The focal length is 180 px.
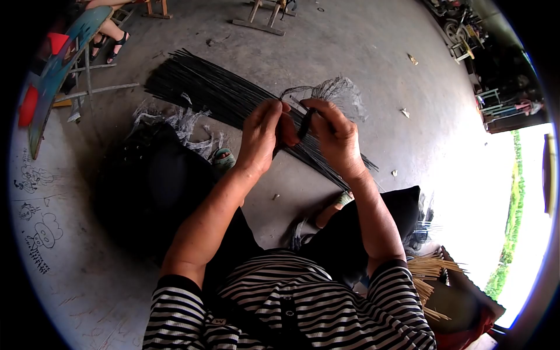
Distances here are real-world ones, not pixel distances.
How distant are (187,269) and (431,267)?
91.0 cm

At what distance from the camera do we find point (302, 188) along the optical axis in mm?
755

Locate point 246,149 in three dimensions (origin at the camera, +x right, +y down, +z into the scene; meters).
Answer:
(-0.052, -0.037, 0.257)

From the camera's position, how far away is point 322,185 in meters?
0.782

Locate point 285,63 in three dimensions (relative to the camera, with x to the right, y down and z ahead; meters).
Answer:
(0.020, -0.544, 0.758)

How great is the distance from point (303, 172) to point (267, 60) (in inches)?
22.08

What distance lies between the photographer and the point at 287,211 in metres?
0.733

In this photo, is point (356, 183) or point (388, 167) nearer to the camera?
point (356, 183)

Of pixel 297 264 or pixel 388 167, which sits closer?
pixel 297 264

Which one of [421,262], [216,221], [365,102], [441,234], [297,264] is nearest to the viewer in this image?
[216,221]

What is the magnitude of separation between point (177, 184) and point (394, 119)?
1.085 meters

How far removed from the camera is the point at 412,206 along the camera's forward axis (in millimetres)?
341

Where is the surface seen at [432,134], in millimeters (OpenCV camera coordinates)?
(1143, -305, 980)

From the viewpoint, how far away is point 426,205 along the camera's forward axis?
897 millimetres

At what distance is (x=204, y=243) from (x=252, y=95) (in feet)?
2.103

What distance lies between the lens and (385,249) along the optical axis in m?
0.276

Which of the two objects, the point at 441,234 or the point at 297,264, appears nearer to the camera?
the point at 297,264

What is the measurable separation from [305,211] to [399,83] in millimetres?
1066

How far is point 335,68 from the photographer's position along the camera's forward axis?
81.1cm

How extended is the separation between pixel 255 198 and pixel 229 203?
443 mm

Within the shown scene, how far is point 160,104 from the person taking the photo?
627mm

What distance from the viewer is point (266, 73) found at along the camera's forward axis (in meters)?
0.731

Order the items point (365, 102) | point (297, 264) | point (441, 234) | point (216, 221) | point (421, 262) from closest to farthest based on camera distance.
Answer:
point (216, 221) < point (297, 264) < point (421, 262) < point (365, 102) < point (441, 234)
